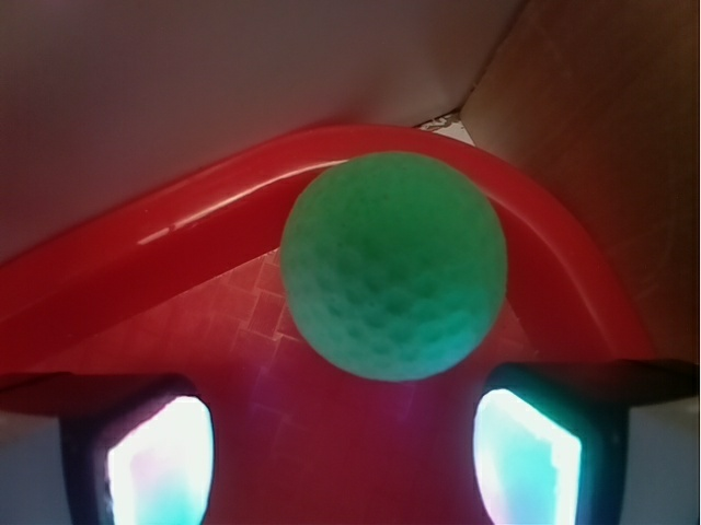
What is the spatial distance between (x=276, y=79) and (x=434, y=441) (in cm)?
8.6

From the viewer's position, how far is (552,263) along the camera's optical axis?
0.080 meters

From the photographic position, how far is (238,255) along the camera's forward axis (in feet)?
0.291

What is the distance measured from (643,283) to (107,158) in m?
0.108

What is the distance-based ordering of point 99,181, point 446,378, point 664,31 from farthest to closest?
point 446,378
point 99,181
point 664,31

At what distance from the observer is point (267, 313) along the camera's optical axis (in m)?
0.089

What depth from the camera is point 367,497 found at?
8.1 centimetres

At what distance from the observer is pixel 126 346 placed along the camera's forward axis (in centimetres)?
8.6

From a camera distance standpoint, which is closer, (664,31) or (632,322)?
(664,31)

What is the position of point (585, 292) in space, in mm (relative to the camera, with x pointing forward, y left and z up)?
(77, -56, -5)

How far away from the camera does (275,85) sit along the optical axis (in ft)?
0.218

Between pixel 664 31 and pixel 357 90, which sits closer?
pixel 664 31

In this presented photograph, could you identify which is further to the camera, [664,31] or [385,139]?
[385,139]

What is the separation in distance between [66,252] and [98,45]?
4.7cm

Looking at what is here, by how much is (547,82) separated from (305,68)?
0.166ft

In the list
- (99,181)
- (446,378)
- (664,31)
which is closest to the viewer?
(664,31)

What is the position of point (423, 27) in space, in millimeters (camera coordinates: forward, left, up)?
(67, -17, 47)

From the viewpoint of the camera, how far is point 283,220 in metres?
0.087

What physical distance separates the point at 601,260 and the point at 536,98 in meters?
0.039

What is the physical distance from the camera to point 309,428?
0.084m

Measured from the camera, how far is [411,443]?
84mm

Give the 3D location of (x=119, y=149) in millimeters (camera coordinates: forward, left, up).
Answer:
(63, 38, 21)
